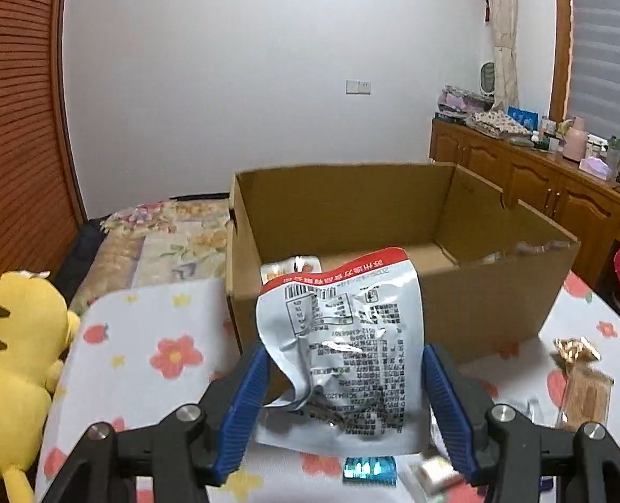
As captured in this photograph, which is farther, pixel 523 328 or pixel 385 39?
pixel 385 39

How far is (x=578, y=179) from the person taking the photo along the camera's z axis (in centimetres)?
105.7

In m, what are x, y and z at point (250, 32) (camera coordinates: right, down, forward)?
(-0.392, -1.301, 1.608)

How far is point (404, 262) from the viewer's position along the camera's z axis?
128 mm

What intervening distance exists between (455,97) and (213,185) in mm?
1722

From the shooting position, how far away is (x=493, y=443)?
0.200 feet

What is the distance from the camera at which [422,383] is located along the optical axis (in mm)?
105

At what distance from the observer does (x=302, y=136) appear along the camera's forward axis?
6.686ft

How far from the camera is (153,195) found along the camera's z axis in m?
1.987

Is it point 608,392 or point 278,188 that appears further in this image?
point 278,188

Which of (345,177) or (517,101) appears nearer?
(345,177)

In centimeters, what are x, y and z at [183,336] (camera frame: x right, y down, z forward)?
(-13.4, 8.7, 31.5)

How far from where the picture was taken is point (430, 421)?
0.333ft

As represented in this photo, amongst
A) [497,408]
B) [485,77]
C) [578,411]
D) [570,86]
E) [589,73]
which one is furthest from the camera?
[485,77]

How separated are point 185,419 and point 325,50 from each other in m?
2.136

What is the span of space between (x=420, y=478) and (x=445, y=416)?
0.147 meters

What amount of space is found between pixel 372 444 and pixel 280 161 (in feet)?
6.923

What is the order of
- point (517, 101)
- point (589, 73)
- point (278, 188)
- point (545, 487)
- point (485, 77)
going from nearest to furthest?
point (545, 487)
point (278, 188)
point (589, 73)
point (517, 101)
point (485, 77)

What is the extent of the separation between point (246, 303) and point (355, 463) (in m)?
0.137

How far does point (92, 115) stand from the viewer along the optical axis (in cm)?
159.3

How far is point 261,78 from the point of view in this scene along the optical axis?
5.845ft

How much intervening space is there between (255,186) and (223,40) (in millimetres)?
1751

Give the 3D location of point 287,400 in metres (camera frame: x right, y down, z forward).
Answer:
(-0.009, 0.053, 0.108)
